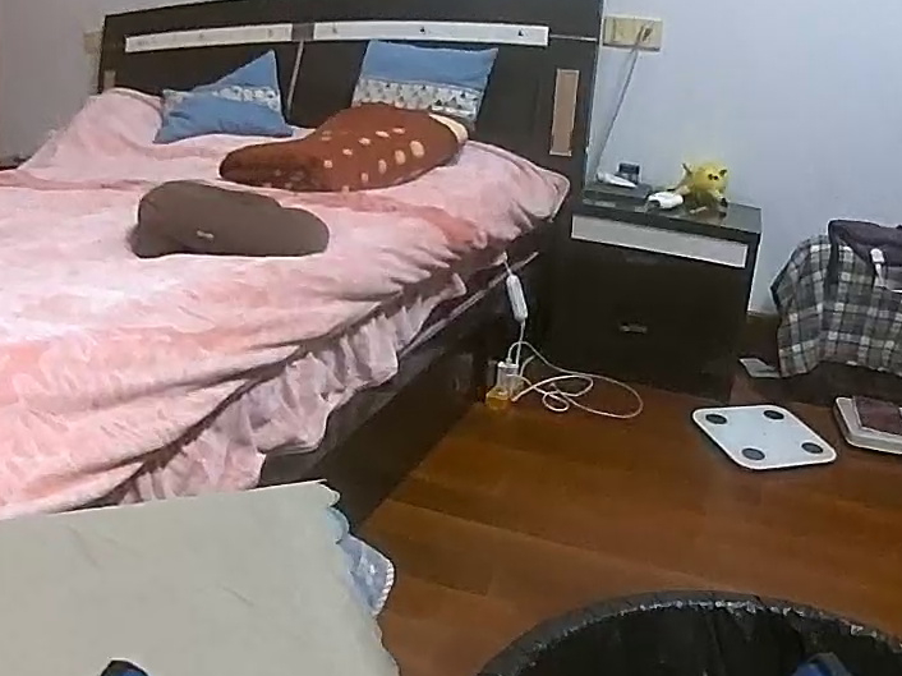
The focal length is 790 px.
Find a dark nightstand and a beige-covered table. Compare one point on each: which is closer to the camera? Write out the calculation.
Dark nightstand: pixel (662, 284), depth ≈ 190.8 cm
Beige-covered table: pixel (23, 642), depth ≈ 42.7 cm
Comparison: 42.7 < 190.8
Closer: beige-covered table
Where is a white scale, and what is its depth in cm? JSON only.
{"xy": [764, 437], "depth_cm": 179.5}
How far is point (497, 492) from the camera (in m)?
1.56
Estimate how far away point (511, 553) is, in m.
1.38
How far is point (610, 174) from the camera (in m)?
2.20
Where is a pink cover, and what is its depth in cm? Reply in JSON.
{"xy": [61, 322], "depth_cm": 86.9}
